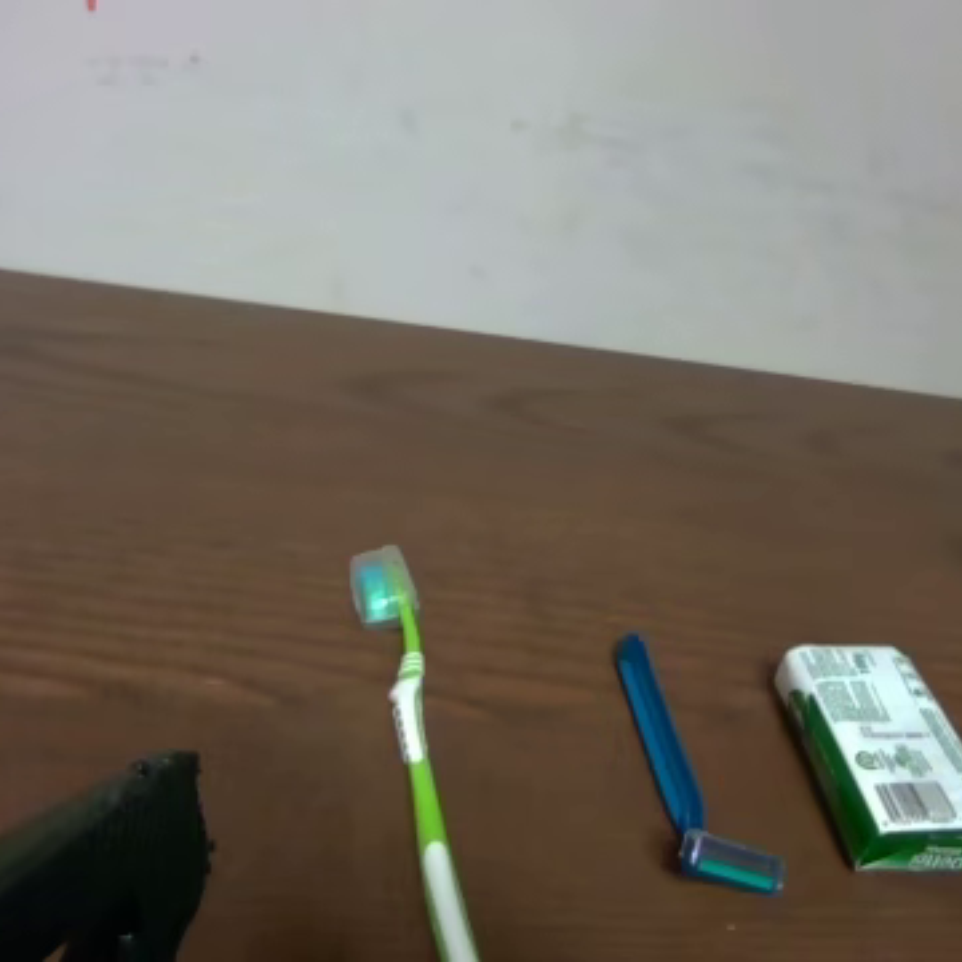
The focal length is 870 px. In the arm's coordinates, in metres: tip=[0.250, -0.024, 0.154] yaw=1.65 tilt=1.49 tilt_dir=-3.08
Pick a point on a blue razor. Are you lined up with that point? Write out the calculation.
Blue razor: pixel (661, 762)
Spot straight below the gripper: below the picture
Gap right in the picture: about 0.057 m
Gap up in the picture: about 0.149 m
Picture right, in the arm's axes = (cos(yaw), sin(yaw)) = (cos(1.65), sin(1.65)) = (-0.079, 0.997)
Picture up, in the arm's axes = (-sin(yaw), cos(yaw)) = (-0.997, -0.079)
Move = gap right * picture right + gap up * picture up = 0.057 * (-0.079, 0.997) + 0.149 * (-0.997, -0.079) = (-0.153, 0.045) m
New position = tip + move = (0.250, -0.024) + (-0.153, 0.045) = (0.097, 0.021) m
Length of the move = sqrt((-0.153)^2 + 0.045^2) = 0.159 m
Lined up (within 0.02 m)? 0.159 >= 0.02, so no
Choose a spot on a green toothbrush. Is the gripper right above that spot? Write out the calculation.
Green toothbrush: pixel (418, 762)
Spot straight below the gripper: below the picture
Gap right in the picture: about -0.027 m
Gap up in the picture: about 0.133 m
Picture right, in the arm's axes = (cos(yaw), sin(yaw)) = (cos(1.65), sin(1.65)) = (-0.079, 0.997)
Picture up, in the arm's axes = (-sin(yaw), cos(yaw)) = (-0.997, -0.079)
Move = gap right * picture right + gap up * picture up = -0.027 * (-0.079, 0.997) + 0.133 * (-0.997, -0.079) = (-0.130, -0.037) m
New position = tip + move = (0.250, -0.024) + (-0.130, -0.037) = (0.120, -0.061) m
Length of the move = sqrt((-0.130)^2 + (-0.037)^2) = 0.135 m
Lined up (within 0.02 m)? 0.135 >= 0.02, so no
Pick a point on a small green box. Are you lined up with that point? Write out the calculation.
Small green box: pixel (891, 762)
Spot straight below the gripper: below the picture
Gap right in the picture: about 0.134 m
Gap up in the picture: about 0.145 m
Picture right, in the arm's axes = (cos(yaw), sin(yaw)) = (cos(1.65), sin(1.65)) = (-0.079, 0.997)
Picture up, in the arm's axes = (-sin(yaw), cos(yaw)) = (-0.997, -0.079)
Move = gap right * picture right + gap up * picture up = 0.134 * (-0.079, 0.997) + 0.145 * (-0.997, -0.079) = (-0.155, 0.122) m
New position = tip + move = (0.250, -0.024) + (-0.155, 0.122) = (0.095, 0.098) m
Length of the move = sqrt((-0.155)^2 + 0.122^2) = 0.197 m
Lined up (within 0.02 m)? 0.197 >= 0.02, so no
